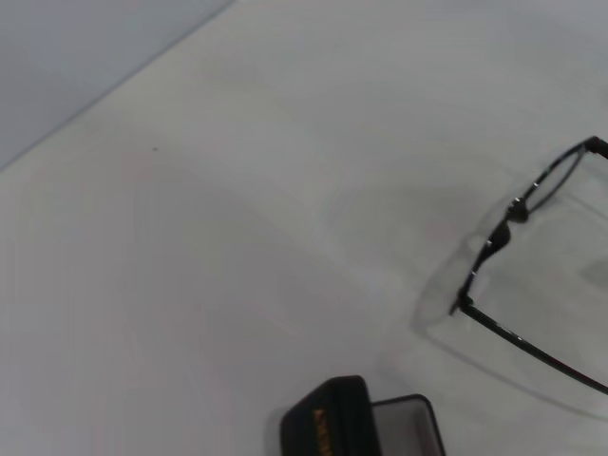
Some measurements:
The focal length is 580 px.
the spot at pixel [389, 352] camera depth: 340 mm
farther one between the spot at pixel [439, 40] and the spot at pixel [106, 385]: the spot at pixel [439, 40]
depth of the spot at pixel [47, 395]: 339 mm
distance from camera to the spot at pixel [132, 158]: 424 mm
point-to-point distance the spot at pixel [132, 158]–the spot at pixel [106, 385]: 166 mm
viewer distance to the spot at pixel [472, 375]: 338 mm
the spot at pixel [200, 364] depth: 339 mm
